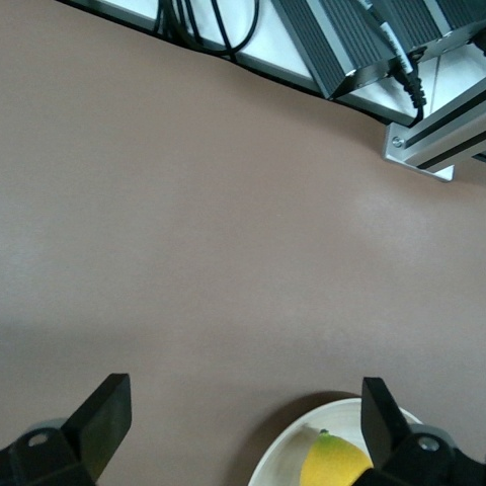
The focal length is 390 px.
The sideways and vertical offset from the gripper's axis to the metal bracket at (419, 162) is 15.8 centimetres to the right and 12.7 centimetres up.
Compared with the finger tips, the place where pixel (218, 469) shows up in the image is lower.
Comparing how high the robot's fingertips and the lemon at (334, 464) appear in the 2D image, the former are higher.
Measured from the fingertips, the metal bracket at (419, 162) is 31.4 centimetres away.
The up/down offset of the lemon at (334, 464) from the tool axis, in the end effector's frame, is 10.7 centimetres down.
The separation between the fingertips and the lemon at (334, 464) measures 16.6 centimetres.
